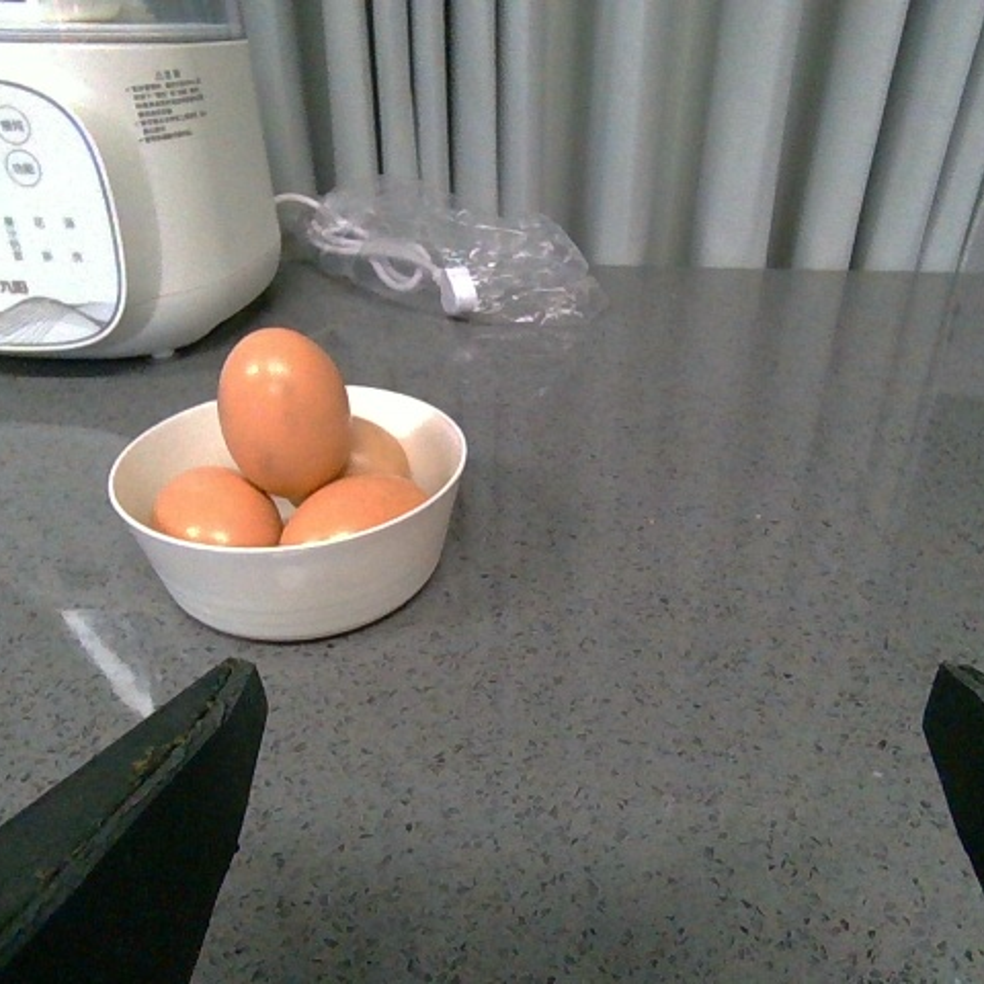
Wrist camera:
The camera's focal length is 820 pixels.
Query: Compared with panning right, does panning the camera left carry less or more chance of the white bowl at (318,589) blocking the middle of the view?
Result: more
Query: To bring the white bowl at (318,589) to the middle of the view, should the image content be dragged right or left?
Result: right
